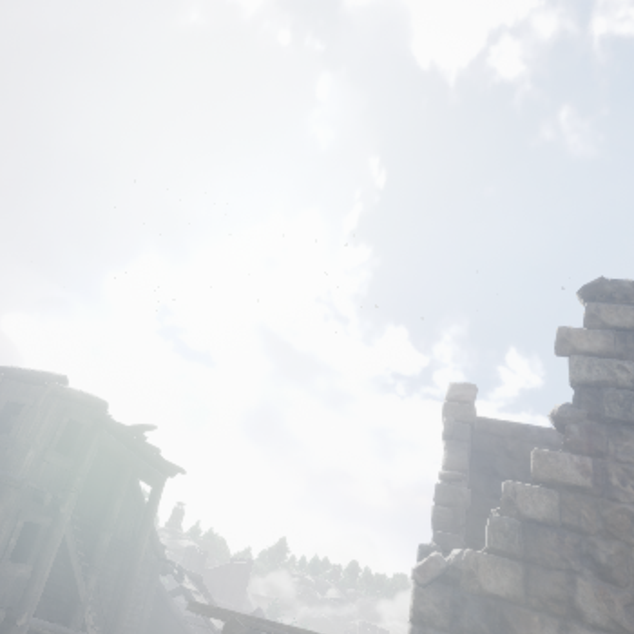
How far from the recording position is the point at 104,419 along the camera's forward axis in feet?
57.8

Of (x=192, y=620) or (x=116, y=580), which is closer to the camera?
(x=116, y=580)

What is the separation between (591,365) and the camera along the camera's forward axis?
765 centimetres

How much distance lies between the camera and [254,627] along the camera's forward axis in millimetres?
7242

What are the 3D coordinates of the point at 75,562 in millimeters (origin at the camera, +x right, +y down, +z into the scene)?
(-7191, 7071, 17203)

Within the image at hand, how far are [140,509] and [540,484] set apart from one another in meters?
20.1

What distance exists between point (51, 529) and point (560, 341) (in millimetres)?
14596

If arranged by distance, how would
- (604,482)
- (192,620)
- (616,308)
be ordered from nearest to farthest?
(604,482)
(616,308)
(192,620)

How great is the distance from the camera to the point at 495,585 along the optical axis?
21.9ft

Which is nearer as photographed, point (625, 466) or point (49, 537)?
point (625, 466)

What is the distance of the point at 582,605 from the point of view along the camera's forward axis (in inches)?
258

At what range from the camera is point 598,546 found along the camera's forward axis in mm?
6783

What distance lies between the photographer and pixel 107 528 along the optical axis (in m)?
18.5

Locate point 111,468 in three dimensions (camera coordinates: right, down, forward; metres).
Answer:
(-7.88, 5.58, 21.88)

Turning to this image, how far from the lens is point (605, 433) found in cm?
731

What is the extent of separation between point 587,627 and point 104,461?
60.5ft

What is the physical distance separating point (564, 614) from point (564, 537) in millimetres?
726

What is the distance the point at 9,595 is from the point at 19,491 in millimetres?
2545

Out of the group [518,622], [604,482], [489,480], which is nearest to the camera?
[518,622]

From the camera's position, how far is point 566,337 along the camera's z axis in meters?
7.89

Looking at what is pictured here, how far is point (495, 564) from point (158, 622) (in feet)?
82.9

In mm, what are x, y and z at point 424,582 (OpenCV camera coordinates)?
(1075, 2773, 6824)
